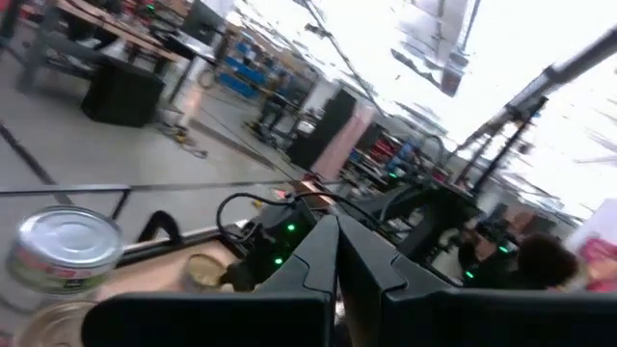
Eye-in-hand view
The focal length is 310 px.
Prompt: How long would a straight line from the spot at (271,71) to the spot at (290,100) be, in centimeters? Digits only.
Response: 55.8

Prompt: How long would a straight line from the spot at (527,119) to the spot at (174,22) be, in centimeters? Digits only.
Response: 362.0

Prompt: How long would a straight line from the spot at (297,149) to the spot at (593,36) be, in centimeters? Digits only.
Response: 411.4

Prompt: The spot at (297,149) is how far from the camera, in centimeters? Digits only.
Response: 531.9

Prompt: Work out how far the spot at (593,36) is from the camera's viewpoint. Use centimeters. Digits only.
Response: 155.8

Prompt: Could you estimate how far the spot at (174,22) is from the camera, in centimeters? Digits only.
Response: 352.5

